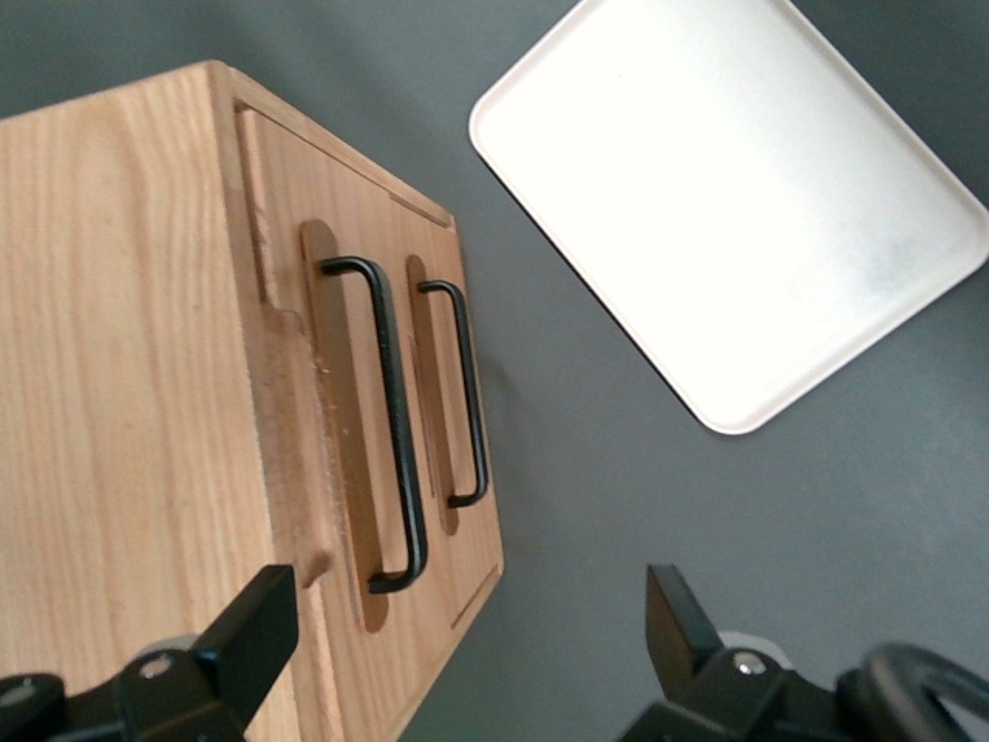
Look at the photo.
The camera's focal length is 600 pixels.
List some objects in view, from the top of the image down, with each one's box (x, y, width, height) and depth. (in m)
white rectangular tray: [470, 0, 519, 434], 0.500 m
wooden cabinet: [0, 63, 502, 679], 0.248 m

